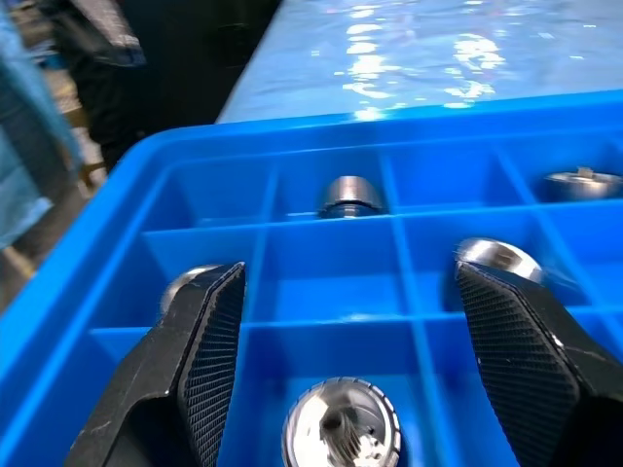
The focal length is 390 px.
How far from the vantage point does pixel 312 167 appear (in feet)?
0.607

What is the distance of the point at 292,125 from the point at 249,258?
0.065 m

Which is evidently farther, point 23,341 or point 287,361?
point 287,361

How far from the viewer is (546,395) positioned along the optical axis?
66 millimetres

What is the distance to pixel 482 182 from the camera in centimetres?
18.3

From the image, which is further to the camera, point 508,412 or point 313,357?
point 313,357

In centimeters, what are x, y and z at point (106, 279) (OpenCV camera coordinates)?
(-7.0, 1.7, 13.6)

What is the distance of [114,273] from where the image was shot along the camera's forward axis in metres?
0.139

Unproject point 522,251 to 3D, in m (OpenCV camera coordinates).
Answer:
(0.082, 0.007, 0.143)

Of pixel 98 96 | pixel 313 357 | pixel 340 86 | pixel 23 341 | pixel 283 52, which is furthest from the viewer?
pixel 98 96

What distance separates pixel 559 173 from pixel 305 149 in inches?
4.72

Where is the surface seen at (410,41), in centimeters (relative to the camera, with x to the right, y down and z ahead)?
(12.2, -21.9, 43.5)

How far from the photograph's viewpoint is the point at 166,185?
0.181 m

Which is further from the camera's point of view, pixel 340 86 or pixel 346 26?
pixel 346 26

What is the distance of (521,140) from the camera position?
0.172 meters

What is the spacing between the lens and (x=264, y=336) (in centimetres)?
12.8

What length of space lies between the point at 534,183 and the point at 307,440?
0.155 metres

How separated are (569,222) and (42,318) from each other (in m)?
0.187

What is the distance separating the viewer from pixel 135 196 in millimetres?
163

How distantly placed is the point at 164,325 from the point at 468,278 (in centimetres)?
7.3

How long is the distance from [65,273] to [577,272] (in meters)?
0.172

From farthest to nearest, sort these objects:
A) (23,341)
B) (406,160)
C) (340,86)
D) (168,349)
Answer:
(340,86), (406,160), (23,341), (168,349)

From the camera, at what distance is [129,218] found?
15.7cm
